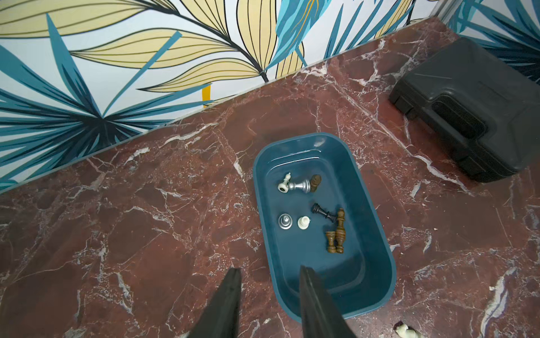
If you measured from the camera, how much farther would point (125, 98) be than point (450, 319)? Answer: 79 mm.
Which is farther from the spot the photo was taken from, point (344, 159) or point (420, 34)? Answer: Point (420, 34).
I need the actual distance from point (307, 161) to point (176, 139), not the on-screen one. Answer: 282 mm.
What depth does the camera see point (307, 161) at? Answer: 373 mm.
